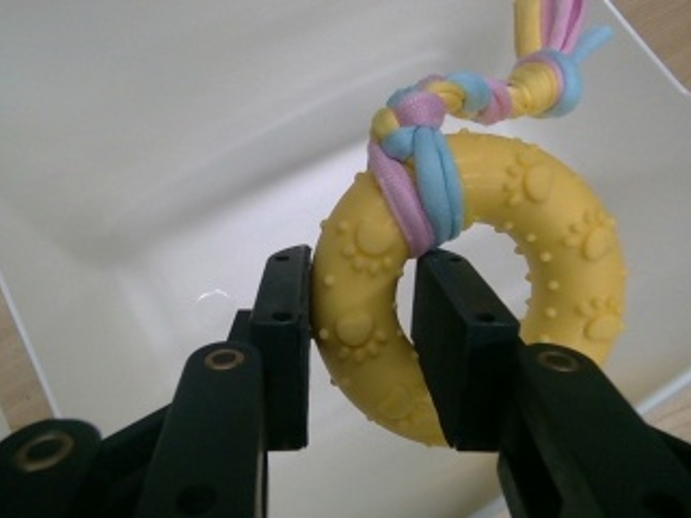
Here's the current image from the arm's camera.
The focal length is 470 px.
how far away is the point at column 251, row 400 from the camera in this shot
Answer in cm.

6.0 cm

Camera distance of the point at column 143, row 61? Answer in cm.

18.2 cm

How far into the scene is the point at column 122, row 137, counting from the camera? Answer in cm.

20.7 cm

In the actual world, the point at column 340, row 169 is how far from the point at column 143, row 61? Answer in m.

0.111 m

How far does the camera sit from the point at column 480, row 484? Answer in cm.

22.9 cm

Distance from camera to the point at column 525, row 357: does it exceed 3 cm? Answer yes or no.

Yes

